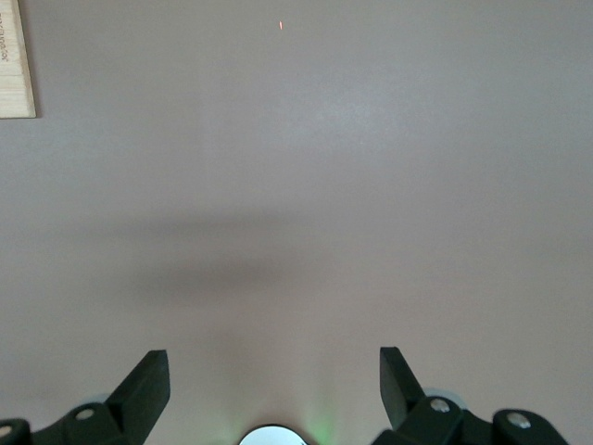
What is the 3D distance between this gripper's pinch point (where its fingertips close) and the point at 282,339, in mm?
535

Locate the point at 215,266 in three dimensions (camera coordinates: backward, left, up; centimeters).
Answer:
(-64.9, 15.1, -7.7)

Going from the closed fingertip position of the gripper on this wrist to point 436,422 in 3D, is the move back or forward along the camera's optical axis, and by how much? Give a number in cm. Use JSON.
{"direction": "back", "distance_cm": 6.7}

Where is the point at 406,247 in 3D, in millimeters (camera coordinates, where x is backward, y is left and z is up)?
(-646, -194, -43)

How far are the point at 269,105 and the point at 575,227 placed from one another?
23.18 inches

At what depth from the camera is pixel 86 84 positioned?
1.949 ft

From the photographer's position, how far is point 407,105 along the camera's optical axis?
60.3cm

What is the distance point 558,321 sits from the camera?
672 mm

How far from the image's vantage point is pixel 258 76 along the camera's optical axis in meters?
0.594

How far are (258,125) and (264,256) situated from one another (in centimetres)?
22.8

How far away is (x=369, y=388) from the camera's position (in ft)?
2.276

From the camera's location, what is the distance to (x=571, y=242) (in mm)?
646

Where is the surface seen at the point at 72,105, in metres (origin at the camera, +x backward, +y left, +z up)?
(-0.600, 0.382, 0.200)

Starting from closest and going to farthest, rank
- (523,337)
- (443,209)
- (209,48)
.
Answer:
(209,48) < (443,209) < (523,337)

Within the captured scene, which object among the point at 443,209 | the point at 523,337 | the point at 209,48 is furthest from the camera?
the point at 523,337

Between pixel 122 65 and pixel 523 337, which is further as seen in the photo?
pixel 523 337

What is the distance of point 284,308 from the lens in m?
0.664

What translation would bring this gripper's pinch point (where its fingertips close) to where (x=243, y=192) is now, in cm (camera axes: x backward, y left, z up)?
(-46.3, 8.6, 11.5)

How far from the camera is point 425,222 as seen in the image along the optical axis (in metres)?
0.638

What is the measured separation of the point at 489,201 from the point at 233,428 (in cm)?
65.1

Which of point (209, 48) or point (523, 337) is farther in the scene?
point (523, 337)

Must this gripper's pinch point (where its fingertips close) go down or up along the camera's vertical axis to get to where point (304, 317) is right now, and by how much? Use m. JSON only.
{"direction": "down", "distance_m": 0.114}

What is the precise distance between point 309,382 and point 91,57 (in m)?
0.693

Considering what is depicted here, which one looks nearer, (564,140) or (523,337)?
(564,140)

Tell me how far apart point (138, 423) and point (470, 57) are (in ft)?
2.210

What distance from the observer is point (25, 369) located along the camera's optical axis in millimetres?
682

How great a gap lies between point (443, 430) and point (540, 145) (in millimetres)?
674
